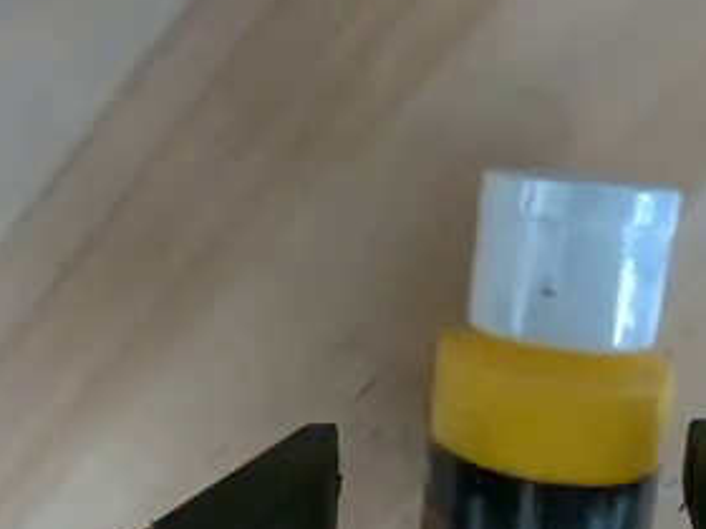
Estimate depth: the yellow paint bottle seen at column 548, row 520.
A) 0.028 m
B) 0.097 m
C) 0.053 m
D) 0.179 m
B) 0.097 m

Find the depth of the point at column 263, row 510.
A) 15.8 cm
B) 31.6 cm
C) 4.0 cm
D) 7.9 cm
D) 7.9 cm

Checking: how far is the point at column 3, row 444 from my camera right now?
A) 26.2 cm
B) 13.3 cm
B) 13.3 cm

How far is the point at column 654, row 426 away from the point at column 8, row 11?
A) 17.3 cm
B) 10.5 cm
B) 10.5 cm

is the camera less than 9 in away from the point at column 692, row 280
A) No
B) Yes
B) Yes

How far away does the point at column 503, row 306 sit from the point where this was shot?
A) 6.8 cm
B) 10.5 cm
B) 10.5 cm

